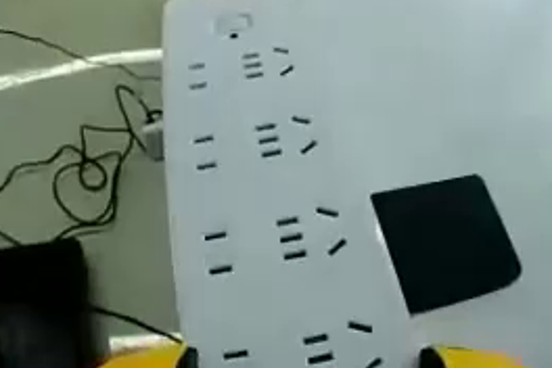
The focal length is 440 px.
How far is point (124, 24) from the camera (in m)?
1.37
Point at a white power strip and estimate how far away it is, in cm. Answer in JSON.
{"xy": [293, 310], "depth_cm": 13.3}
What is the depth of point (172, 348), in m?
0.10
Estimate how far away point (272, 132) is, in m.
0.17
